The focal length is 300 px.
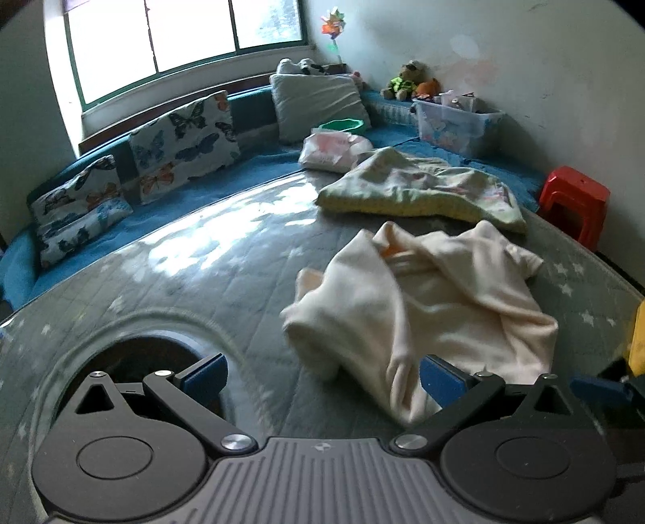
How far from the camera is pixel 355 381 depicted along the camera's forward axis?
0.750 ft

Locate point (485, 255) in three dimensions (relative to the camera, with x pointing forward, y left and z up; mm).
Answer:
(259, -155, 27)

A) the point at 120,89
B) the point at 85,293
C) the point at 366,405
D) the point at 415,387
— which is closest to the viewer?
the point at 415,387

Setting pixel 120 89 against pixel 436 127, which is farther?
pixel 120 89

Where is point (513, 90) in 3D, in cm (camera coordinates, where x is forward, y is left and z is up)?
(103.6, -93.8, 96.5)

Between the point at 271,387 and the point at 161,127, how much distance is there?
1.624 meters

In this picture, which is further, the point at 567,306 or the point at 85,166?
the point at 85,166

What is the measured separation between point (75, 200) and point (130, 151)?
0.410 m

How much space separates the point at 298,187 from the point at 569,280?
43.4 cm

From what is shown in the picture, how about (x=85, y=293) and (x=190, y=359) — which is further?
(x=85, y=293)

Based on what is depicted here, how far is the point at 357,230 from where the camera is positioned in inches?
14.89

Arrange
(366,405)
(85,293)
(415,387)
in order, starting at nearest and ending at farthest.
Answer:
1. (415,387)
2. (366,405)
3. (85,293)

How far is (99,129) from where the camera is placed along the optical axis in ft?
4.987

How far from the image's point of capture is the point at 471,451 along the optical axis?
0.052 meters

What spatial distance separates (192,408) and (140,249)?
43.2 cm

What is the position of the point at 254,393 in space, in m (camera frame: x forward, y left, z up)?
(0.229, 0.058, -0.090)

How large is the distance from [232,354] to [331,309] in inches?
4.19

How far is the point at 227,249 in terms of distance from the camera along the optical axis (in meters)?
0.378

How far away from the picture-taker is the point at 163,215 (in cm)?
117.3

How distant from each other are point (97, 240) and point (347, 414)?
1.450 metres

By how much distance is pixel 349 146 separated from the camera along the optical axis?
47.9 cm

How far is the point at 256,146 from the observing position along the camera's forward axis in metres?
1.616

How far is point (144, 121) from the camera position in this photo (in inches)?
57.25
